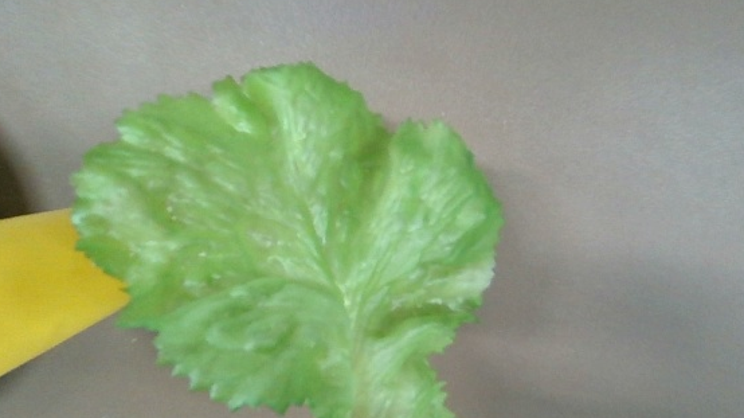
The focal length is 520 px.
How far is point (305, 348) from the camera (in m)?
0.144
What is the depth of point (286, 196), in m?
0.143
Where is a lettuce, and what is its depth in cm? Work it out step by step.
Pixel: (301, 247)
Edge pixels: (85, 157), (468, 319)
Size in pixels = √((468 − 85)² + (319 − 157)²) = 416 px
True size ≈ 11.6 cm
Depth = focal length × true size / size in pixels = 520 × 11.6 / 416 = 14.5 cm
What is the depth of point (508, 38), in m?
0.219
